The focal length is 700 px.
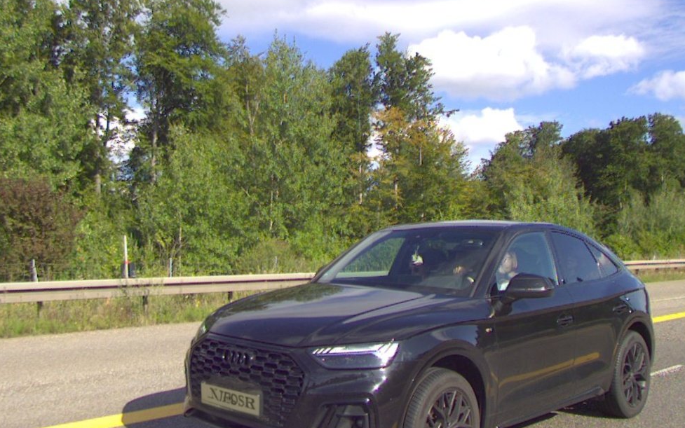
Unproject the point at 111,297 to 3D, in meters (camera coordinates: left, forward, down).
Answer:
(4.08, 11.81, 1.41)

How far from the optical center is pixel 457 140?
234ft

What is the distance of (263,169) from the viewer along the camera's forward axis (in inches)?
1196

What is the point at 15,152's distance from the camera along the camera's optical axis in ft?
63.0

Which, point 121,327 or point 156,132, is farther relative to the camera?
point 156,132

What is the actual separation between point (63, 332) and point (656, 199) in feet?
244

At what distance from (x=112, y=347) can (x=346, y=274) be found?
4274 mm

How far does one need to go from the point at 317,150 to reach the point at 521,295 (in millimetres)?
25788

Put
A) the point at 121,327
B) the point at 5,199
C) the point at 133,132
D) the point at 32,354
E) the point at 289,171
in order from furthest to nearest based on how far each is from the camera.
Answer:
1. the point at 133,132
2. the point at 289,171
3. the point at 5,199
4. the point at 121,327
5. the point at 32,354

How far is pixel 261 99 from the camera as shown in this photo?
28.6 metres

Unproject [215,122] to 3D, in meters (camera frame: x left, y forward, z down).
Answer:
(11.30, 61.05, -7.79)

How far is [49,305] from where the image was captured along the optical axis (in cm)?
1059

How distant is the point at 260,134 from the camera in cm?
2958

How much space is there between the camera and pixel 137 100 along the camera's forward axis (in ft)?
220

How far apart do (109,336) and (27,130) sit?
14196mm

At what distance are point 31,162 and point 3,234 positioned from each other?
4.26m

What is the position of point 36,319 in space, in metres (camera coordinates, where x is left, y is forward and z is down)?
(4.75, 10.26, 1.57)

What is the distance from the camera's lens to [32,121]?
21.1 m

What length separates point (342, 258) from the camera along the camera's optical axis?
5.94 metres

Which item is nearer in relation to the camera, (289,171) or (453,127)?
(289,171)

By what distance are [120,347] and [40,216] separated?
1132cm

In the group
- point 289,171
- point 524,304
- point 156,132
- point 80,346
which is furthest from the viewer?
point 156,132

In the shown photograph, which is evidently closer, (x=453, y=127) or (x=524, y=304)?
(x=524, y=304)
